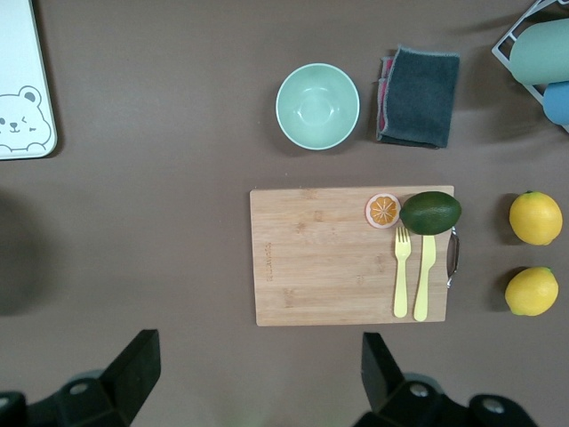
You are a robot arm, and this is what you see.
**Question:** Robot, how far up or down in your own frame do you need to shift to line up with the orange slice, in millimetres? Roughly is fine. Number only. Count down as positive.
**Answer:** -28

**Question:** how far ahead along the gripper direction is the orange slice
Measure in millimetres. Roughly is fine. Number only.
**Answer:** 392

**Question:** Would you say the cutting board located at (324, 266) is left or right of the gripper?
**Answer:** right

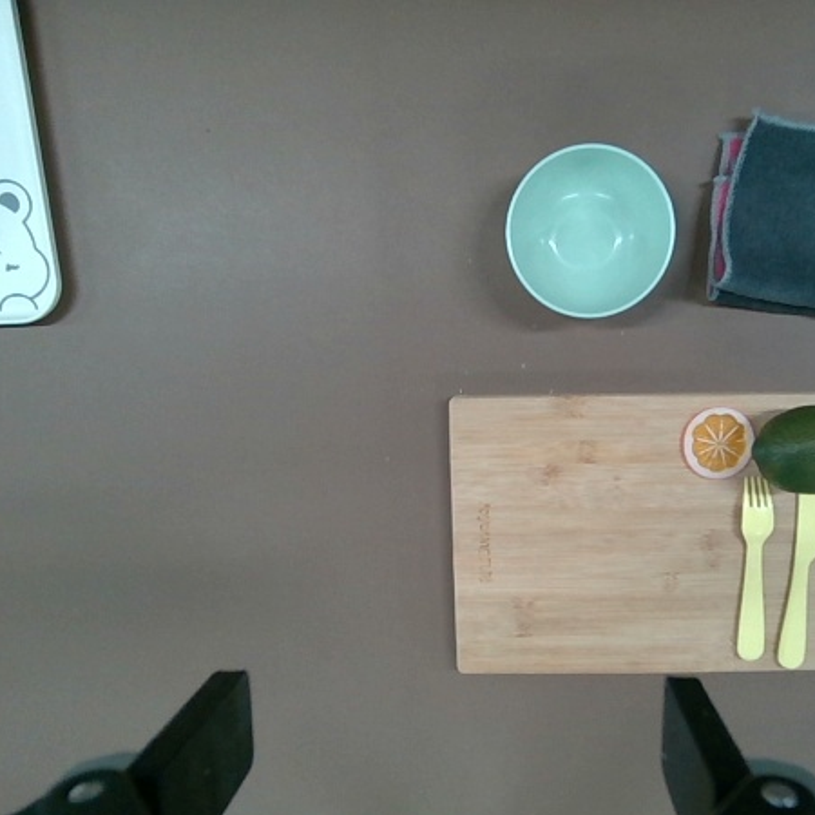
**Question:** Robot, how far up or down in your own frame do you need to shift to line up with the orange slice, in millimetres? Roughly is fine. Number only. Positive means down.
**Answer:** -16

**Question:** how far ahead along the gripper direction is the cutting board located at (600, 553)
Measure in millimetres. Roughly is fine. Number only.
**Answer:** 407

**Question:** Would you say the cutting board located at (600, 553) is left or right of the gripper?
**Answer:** right

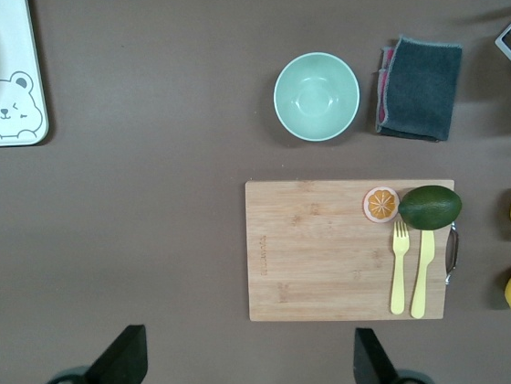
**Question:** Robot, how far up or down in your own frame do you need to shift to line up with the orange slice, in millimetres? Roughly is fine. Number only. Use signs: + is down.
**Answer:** -23

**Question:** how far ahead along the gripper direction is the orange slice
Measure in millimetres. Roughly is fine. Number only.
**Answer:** 393

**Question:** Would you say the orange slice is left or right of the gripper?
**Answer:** right

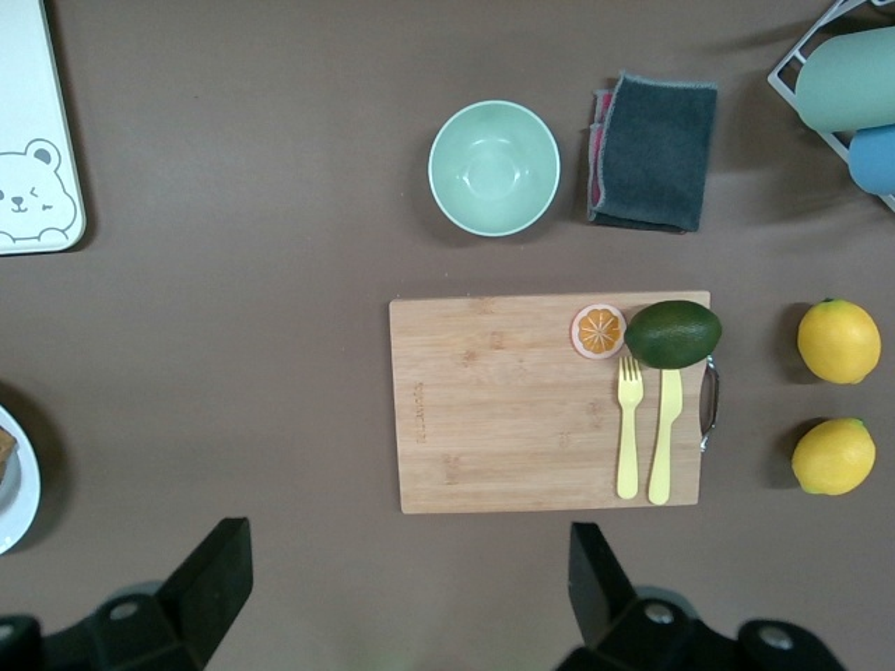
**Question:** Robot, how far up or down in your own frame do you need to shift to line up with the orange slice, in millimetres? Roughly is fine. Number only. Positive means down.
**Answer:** -25

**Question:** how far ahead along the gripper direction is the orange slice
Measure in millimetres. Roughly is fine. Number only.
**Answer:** 392

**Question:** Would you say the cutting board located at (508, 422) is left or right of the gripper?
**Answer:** right

